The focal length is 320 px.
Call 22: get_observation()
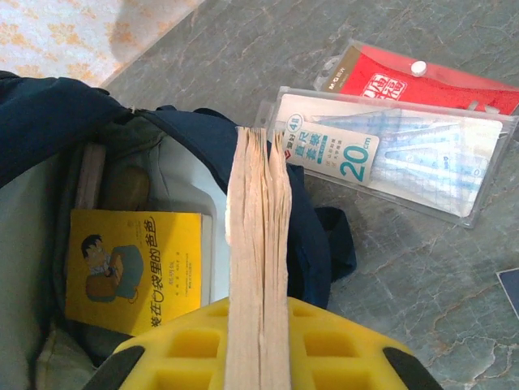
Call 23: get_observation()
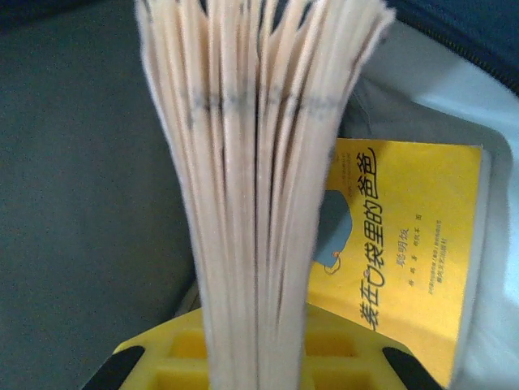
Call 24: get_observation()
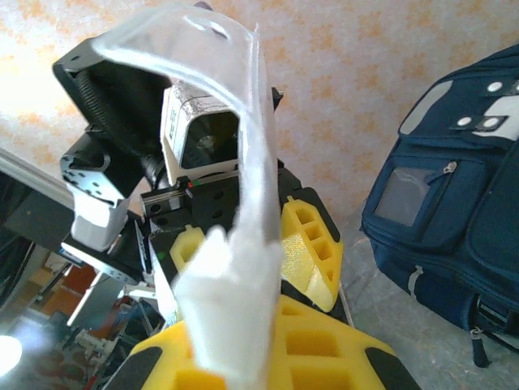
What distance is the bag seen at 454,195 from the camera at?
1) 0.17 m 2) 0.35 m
2)
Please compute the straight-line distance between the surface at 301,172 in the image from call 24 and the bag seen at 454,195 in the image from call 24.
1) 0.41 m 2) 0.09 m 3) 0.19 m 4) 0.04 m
1)
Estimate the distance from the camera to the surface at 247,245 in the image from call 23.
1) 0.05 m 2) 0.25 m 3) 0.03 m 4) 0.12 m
1)
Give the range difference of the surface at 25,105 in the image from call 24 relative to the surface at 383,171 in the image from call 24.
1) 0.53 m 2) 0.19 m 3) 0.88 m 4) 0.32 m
2)
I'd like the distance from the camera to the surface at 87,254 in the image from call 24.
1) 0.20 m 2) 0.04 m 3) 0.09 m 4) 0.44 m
4)
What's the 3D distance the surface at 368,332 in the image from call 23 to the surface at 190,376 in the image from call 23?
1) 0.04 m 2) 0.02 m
1)
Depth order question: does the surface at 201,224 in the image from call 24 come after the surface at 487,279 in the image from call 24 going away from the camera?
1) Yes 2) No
2)
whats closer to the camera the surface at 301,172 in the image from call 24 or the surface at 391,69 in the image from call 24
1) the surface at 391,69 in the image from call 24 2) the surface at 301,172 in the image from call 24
1)
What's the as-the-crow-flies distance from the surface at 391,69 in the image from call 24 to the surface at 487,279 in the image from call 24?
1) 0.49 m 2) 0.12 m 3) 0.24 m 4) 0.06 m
1)
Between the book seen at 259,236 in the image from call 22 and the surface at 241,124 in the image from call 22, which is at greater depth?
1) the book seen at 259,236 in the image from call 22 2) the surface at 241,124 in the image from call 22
2)
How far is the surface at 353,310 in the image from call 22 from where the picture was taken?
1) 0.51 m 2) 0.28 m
2)
